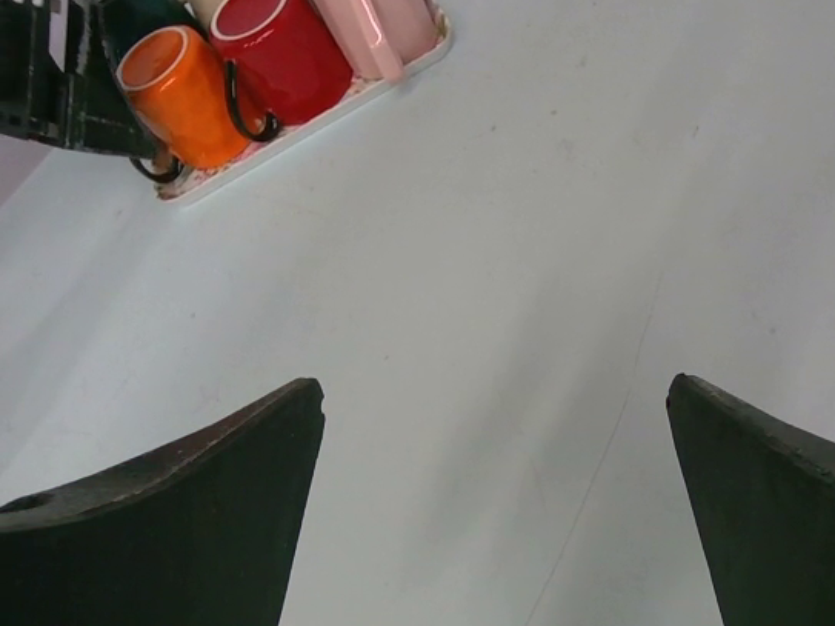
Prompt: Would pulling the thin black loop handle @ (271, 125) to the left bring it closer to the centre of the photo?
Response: no

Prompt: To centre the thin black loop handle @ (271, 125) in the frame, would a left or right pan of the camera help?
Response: left

